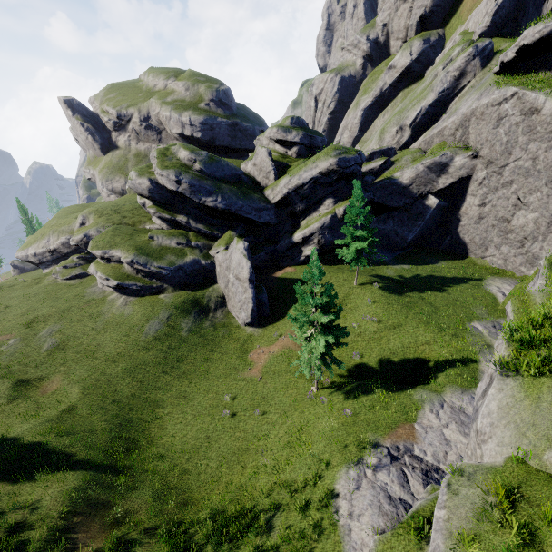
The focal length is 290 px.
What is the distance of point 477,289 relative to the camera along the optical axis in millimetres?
28814

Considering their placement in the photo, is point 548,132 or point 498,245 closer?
point 548,132

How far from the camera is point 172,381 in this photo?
25741mm

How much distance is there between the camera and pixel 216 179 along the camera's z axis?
34.8m

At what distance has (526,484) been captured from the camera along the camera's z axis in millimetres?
8516

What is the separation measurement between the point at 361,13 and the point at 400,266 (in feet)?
263

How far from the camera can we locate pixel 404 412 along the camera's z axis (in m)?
16.5

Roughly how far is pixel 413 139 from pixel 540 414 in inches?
1706

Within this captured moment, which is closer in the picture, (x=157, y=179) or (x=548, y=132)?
(x=548, y=132)

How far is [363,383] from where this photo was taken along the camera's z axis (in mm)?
20296

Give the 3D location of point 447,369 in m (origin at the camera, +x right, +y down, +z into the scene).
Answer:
(11.42, 6.26, 19.23)

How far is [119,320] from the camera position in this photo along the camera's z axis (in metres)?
30.5

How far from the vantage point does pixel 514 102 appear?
90.0 feet

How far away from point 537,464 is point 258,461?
14.4 m

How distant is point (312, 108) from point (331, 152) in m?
44.5

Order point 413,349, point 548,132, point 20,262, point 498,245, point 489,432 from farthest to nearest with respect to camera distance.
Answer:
point 20,262 > point 498,245 > point 548,132 > point 413,349 > point 489,432

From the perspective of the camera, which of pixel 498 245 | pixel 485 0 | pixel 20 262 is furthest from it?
pixel 20 262

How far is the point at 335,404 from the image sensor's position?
19.1 metres

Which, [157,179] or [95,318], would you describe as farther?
[157,179]

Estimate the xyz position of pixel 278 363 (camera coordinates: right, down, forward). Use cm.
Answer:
(21, 767, 2550)

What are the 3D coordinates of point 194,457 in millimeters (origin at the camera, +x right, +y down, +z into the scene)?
(-5414, 12086, 19557)

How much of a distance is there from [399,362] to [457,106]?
111 ft

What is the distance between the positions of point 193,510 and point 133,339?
17.0 metres
